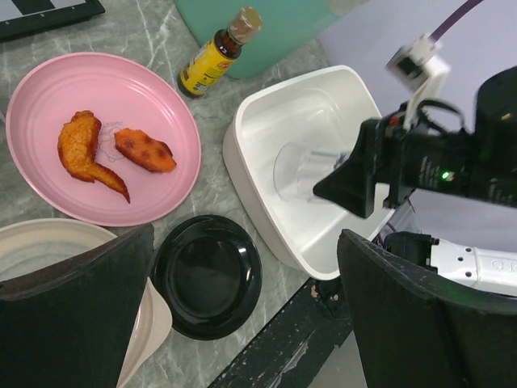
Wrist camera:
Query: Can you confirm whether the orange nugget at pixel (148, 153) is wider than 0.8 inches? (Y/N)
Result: Y
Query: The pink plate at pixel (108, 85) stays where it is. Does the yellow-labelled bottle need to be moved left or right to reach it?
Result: left
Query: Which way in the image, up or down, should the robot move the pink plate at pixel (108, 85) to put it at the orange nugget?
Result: down
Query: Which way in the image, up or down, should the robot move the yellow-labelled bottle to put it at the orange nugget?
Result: down
